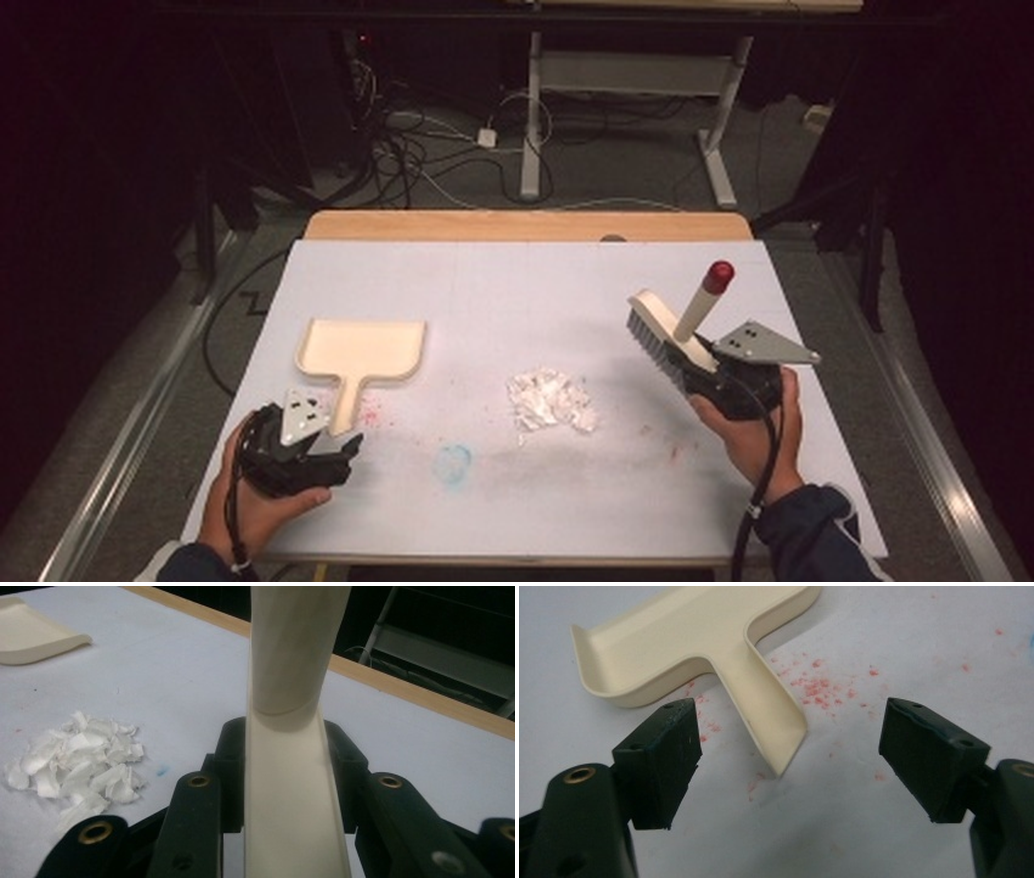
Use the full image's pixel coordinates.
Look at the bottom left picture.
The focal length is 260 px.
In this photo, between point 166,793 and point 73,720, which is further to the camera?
point 73,720

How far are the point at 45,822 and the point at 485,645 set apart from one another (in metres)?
1.738

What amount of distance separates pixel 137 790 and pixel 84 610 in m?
0.387

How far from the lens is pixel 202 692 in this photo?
0.307 meters

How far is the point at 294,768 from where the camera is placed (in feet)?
0.273

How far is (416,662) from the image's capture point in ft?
4.837

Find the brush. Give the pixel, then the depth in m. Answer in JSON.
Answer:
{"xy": [292, 768], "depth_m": 0.083}

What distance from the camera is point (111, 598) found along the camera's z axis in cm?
47.7

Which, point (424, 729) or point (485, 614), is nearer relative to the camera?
point (424, 729)

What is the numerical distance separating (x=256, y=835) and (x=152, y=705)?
0.798ft

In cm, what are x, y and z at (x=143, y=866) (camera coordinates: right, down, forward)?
(-2.7, 3.2, 6.2)

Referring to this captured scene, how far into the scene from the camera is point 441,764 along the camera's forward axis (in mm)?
270

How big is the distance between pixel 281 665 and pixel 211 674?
0.896 feet

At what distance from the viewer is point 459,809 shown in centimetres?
23.1

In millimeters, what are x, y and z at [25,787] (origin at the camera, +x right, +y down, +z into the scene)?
(-173, 41, 196)

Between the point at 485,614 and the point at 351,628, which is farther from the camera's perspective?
the point at 351,628

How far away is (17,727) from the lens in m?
0.236

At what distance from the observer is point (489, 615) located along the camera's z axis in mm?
1209
